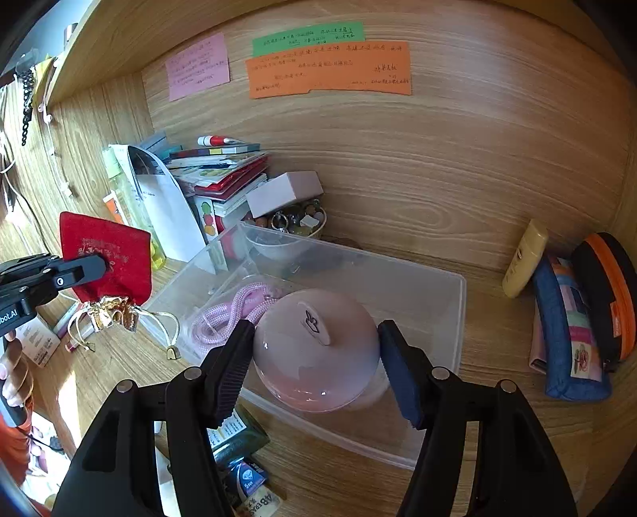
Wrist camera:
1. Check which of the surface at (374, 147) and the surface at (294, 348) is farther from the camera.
surface at (374, 147)
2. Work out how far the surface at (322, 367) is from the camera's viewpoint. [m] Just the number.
0.088
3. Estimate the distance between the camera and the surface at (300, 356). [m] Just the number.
0.091
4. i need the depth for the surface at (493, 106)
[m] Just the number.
0.165
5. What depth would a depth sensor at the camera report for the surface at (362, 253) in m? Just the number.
0.222
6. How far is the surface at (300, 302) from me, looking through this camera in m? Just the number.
0.108
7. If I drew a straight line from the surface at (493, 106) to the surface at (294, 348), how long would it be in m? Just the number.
0.288
